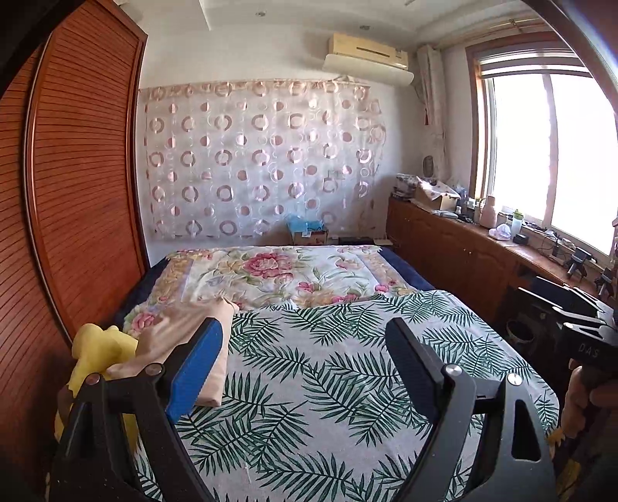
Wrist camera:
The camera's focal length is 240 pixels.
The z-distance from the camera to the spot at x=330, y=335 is 0.4m.
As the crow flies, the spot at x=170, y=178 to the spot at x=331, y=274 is 1.6m.
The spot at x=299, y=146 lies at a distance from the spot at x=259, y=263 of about 1.2m.
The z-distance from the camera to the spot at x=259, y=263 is 1.3m.
